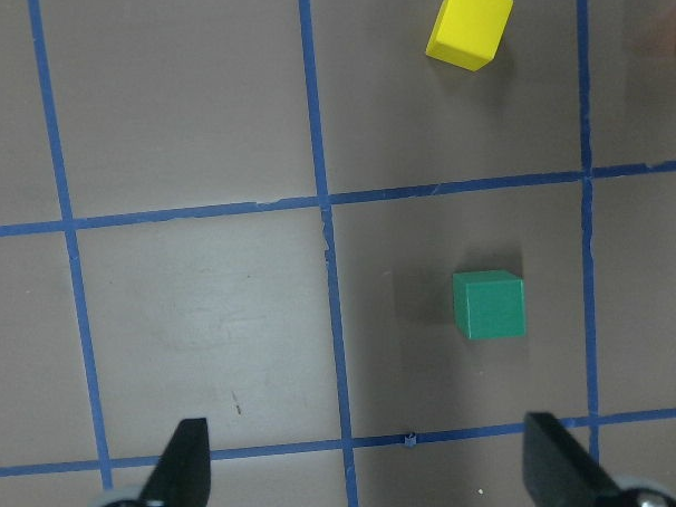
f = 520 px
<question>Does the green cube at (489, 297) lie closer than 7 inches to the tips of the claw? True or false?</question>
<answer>False.</answer>
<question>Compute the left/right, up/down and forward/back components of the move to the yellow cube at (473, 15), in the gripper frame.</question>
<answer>4.1 inches to the right / 8.1 inches up / 10.8 inches forward.</answer>
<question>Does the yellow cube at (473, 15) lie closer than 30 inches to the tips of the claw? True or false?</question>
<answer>True.</answer>
